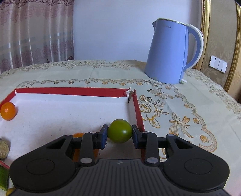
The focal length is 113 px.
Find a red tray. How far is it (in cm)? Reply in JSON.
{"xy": [72, 91], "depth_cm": 22.4}
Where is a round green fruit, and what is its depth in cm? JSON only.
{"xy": [120, 131], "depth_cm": 12.3}
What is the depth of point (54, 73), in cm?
37.4
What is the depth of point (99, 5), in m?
0.765
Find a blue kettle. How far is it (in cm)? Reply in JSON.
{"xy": [171, 52], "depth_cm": 32.1}
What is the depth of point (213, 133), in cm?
18.0
